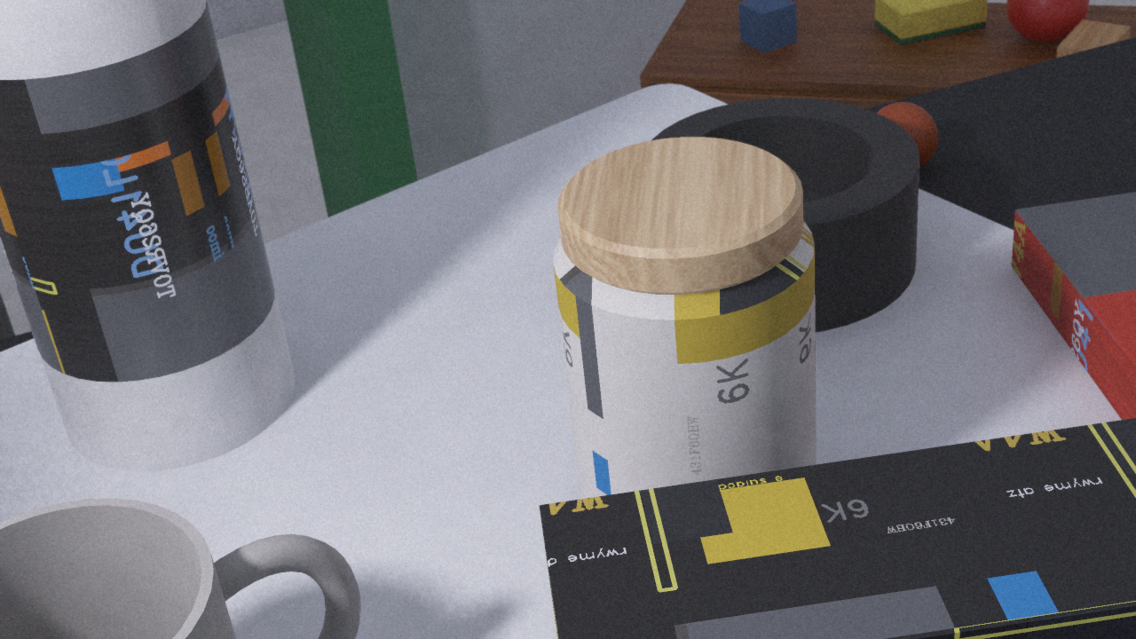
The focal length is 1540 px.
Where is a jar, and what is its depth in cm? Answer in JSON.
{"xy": [686, 315], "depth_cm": 42.9}
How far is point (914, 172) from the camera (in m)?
0.593
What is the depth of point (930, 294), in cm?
60.8
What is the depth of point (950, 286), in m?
0.611
